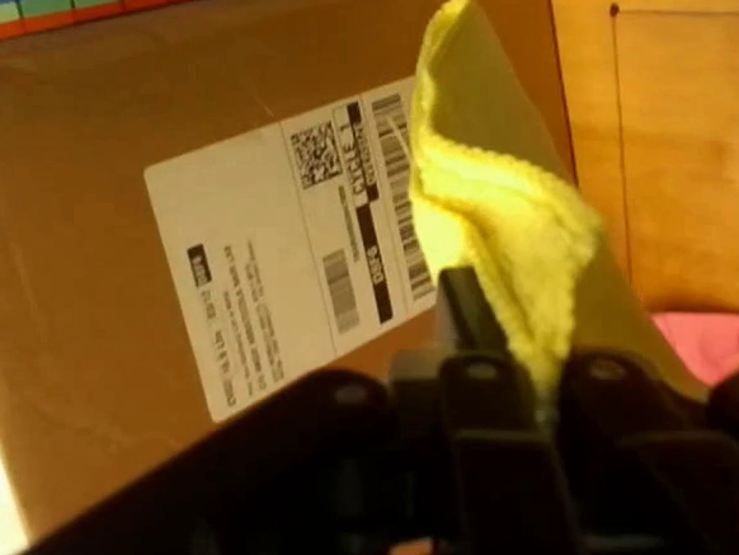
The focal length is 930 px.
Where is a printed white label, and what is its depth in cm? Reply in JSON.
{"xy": [281, 205], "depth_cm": 36.4}
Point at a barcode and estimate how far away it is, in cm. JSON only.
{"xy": [387, 106], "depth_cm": 39.5}
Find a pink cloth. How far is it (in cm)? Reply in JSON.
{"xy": [715, 338], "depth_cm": 43.3}
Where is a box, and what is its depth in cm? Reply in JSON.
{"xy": [27, 131], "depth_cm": 30.6}
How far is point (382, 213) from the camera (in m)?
0.396
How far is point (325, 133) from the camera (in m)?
0.375
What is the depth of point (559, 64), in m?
0.467
